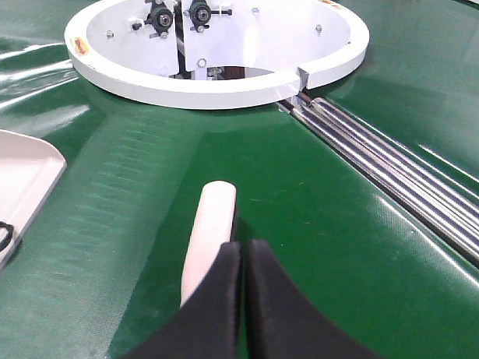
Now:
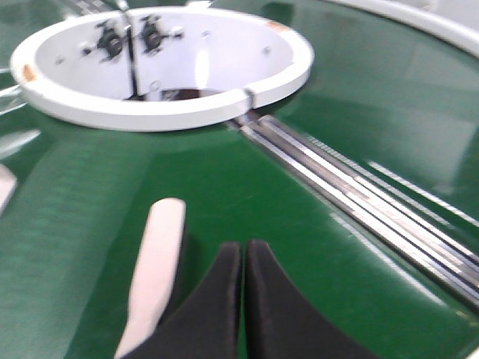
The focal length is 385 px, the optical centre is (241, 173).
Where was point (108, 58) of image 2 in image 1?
[157, 33]
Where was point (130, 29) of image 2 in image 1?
[179, 4]
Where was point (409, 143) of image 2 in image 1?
[475, 134]
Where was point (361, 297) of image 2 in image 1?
[422, 297]
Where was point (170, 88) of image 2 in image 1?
[217, 65]
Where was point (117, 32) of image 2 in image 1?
[166, 7]
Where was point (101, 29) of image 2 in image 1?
[150, 4]
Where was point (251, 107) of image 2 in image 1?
[304, 88]
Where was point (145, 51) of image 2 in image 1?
[193, 27]
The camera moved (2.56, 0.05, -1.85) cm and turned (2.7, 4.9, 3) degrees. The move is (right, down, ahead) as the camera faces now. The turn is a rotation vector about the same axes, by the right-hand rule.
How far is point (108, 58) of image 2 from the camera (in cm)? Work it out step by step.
In image 1: (157, 33)
Lens distortion: small
With the camera's turn undone = (157, 33) rotated by (-2.7, -4.9, -3) degrees = (117, 56)
Shift in x = 117 − 108 = 9 px, too small to triangulate
Depth ≈ 103.2 cm
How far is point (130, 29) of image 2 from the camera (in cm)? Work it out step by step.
In image 1: (179, 4)
Lens distortion: small
With the camera's turn undone = (179, 4) rotated by (-2.7, -4.9, -3) degrees = (138, 27)
Shift in x = 138 − 130 = 8 px, too small to triangulate
Depth ≈ 104.3 cm
